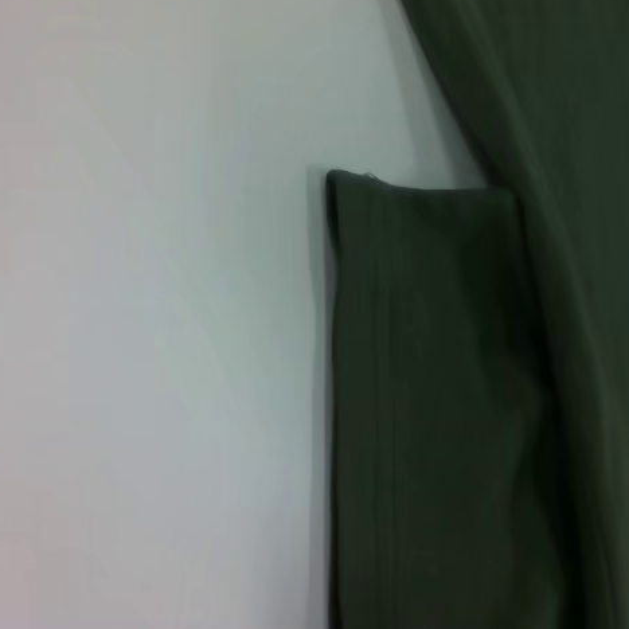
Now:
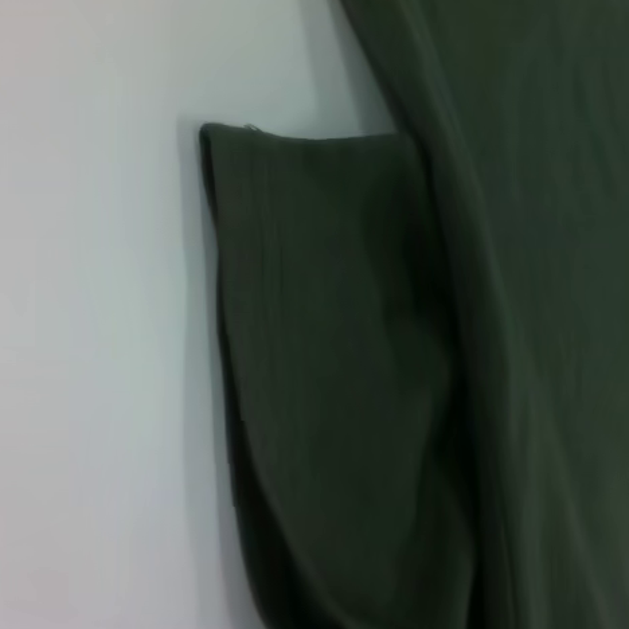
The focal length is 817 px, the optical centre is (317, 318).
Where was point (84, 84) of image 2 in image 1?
[231, 135]
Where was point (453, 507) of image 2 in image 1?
[544, 528]
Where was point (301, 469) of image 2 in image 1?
[411, 482]
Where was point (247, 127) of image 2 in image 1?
[366, 174]
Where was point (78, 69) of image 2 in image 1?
[226, 122]
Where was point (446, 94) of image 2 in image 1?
[538, 152]
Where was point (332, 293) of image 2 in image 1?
[436, 326]
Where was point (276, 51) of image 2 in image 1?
[387, 110]
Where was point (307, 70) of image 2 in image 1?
[413, 128]
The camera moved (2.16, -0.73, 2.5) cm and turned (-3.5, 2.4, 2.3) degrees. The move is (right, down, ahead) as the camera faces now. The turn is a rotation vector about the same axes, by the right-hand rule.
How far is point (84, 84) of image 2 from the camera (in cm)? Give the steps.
Same point in image 1: (231, 135)
Lens distortion: small
Corrected for the turn = (231, 135) rotated by (3.5, -2.4, -2.3) degrees = (186, 85)
Shift in x = 186 - 84 = 102 px
Pixels from centre = 186 - 317 = -131 px
Depth = (focal length * move right - pixels from centre * move ahead) / shift = (817 * 2.16 - (-131) * 2.5) / 102 = (1764.72 - (-327.5)) / 102 = 2092.22 / 102 = 20.5 cm
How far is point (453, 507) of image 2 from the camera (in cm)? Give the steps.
Same point in image 1: (544, 528)
Lens distortion: small
Corrected for the turn = (544, 528) rotated by (3.5, -2.4, -2.3) degrees = (512, 465)
Shift in x = 512 - 453 = 59 px
Pixels from centre = 512 - 317 = 195 px
Depth = (focal length * move right - pixels from centre * move ahead) / shift = (817 * 2.16 - 195 * 2.5) / 59 = (1764.72 - 487.5) / 59 = 1277.22 / 59 = 21.6 cm
